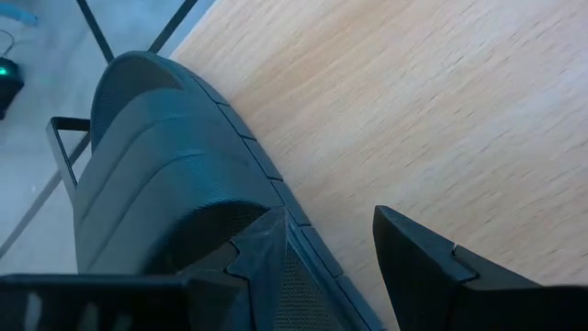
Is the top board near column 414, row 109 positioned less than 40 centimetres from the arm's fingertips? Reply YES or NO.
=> YES
